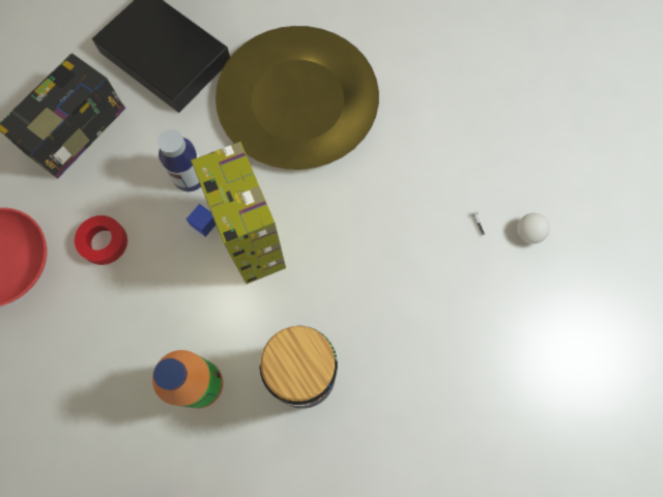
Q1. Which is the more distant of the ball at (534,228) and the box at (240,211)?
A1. the ball

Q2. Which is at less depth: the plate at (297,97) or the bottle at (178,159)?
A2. the bottle

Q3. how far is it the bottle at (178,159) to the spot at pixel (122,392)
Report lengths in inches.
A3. 11.3 inches

